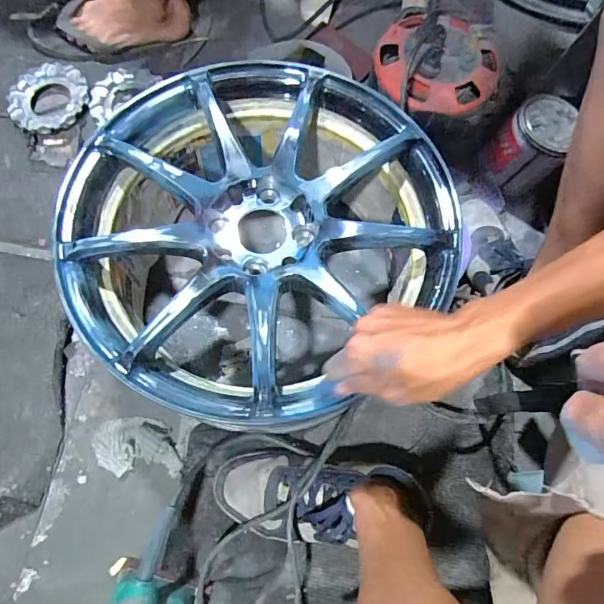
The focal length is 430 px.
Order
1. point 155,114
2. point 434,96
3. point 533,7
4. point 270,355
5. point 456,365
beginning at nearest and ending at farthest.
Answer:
point 456,365, point 270,355, point 155,114, point 434,96, point 533,7

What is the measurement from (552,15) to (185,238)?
86.0 cm

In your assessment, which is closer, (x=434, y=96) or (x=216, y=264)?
(x=216, y=264)

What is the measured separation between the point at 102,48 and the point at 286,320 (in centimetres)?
57.2

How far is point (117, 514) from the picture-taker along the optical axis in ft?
1.812

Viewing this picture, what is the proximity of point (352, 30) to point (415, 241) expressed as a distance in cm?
59.9

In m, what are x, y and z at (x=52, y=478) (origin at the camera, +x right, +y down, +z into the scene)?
(-0.327, 0.232, 0.559)

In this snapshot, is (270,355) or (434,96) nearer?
(270,355)

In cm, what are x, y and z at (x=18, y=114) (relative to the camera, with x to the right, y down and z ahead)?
(-46.8, -31.0, 70.5)

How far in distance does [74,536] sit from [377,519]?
385mm

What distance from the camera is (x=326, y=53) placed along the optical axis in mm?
693

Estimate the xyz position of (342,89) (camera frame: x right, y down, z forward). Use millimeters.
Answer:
(50, -268, 545)

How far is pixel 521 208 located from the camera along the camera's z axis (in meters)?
0.728

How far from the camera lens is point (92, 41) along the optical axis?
28.91 inches

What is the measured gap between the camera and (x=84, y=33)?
72.9cm

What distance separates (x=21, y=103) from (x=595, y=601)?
0.928 meters

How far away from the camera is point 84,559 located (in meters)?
0.527

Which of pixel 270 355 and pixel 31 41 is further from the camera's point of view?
pixel 31 41

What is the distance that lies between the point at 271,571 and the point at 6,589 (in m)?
0.319

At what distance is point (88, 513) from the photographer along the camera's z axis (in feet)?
1.800

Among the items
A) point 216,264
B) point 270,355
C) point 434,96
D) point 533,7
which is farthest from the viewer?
point 533,7

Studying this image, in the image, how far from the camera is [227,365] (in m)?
0.591

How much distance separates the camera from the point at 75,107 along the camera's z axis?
2.331 feet
